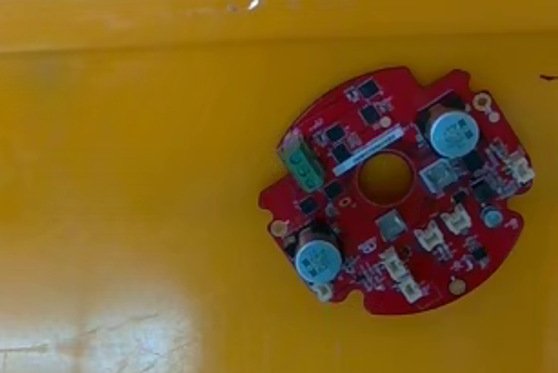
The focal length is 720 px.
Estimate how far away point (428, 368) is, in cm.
29.3
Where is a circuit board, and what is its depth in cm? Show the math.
Location: (455, 217)
Edges: (286, 257), (509, 127)
Size in the image = √((509 − 286)² + (257 − 127)²) = 258 px
Actual size ≈ 9.0 cm
Distance = focal length × actual size / size in the image = 720 × 9.0 / 258 = 25.1 cm
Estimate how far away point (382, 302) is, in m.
0.264
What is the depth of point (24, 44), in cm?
17.7
